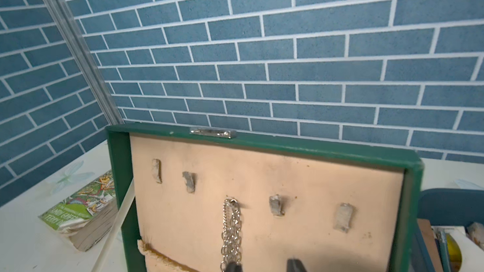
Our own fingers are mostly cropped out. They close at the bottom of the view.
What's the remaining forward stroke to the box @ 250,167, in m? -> Around 0.075 m forward.
